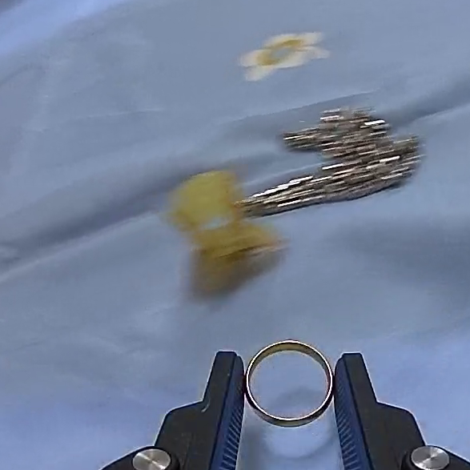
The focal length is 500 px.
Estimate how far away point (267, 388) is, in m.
0.15
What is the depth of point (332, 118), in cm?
22.3
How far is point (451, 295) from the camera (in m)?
0.15
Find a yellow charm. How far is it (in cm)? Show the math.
Pixel: (231, 248)
Endpoints: (183, 183), (248, 277)
Apparent size = √((248 - 183)² + (277 - 183)²) = 114 px
True size ≈ 4.2 cm
Distance = focal length × true size / apparent size = 500 × 4.2 / 114 = 18.4 cm
